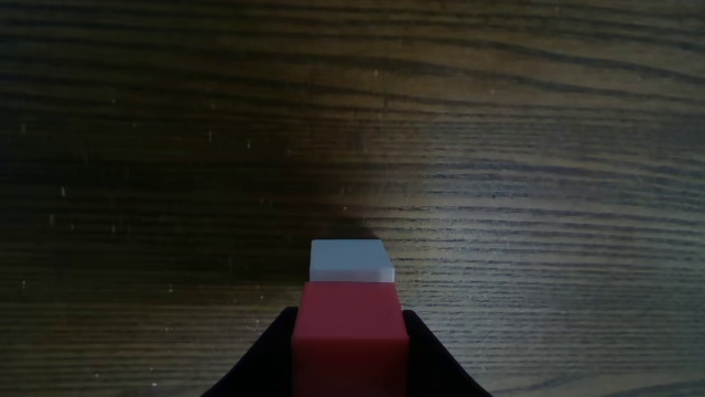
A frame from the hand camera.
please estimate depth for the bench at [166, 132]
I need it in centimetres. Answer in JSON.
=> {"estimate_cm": 12.0}
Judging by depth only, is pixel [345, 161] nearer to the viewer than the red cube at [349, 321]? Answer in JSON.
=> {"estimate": false}
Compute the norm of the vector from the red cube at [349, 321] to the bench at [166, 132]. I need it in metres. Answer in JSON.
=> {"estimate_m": 0.088}
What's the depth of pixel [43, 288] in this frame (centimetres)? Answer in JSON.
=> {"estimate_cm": 12.8}
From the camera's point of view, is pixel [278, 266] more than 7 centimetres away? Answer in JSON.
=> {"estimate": true}
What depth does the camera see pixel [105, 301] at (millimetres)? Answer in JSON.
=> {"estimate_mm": 131}
